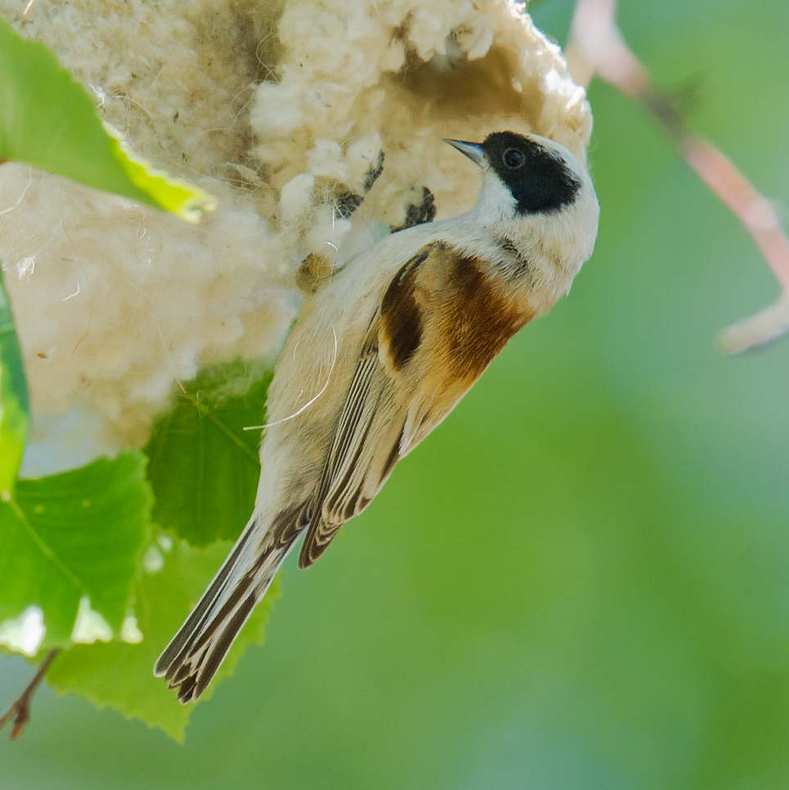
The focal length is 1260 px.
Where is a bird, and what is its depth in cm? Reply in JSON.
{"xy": [391, 368], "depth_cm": 19.1}
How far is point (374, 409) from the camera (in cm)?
19.0
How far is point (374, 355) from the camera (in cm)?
19.0
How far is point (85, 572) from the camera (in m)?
0.165
